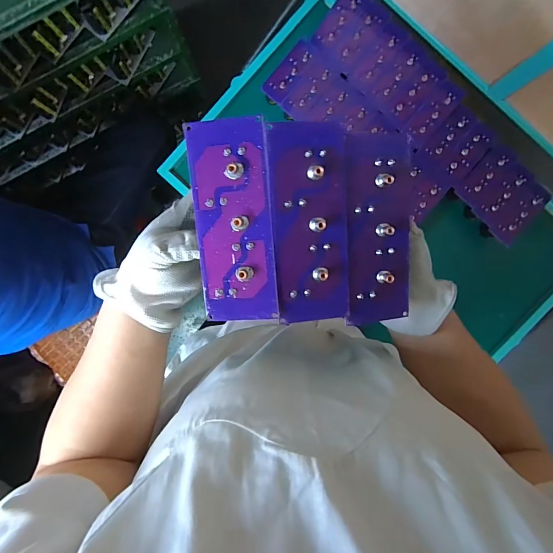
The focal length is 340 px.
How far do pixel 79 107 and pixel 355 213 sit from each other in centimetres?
82.7

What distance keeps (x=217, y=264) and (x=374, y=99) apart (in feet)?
2.102

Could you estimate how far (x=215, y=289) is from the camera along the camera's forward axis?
0.249 meters

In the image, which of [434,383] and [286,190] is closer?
[286,190]

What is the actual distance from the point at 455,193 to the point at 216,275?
2.160ft

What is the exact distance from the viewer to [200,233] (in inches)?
9.56

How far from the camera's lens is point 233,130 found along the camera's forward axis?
0.227m

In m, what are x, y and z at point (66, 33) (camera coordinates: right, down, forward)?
(-0.403, -0.467, 0.659)

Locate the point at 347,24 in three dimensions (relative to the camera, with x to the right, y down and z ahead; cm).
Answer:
(14.7, -51.8, 70.6)

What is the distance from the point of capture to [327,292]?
252 mm

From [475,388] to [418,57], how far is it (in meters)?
0.677

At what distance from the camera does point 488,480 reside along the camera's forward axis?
18.7 centimetres

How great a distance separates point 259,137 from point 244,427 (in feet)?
0.591

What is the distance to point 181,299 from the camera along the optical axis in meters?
0.294

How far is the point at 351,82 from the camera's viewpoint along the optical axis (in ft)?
2.348

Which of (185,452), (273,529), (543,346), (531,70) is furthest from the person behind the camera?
(543,346)

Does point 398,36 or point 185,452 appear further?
point 398,36

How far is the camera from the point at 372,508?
0.173 m

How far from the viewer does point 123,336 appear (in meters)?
0.286

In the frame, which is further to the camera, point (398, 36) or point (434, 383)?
point (398, 36)

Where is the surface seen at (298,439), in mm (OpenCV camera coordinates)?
(12, 91, 192)

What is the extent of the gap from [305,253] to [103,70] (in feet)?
2.663

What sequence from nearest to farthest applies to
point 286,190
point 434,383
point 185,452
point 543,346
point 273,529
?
point 273,529 < point 185,452 < point 286,190 < point 434,383 < point 543,346
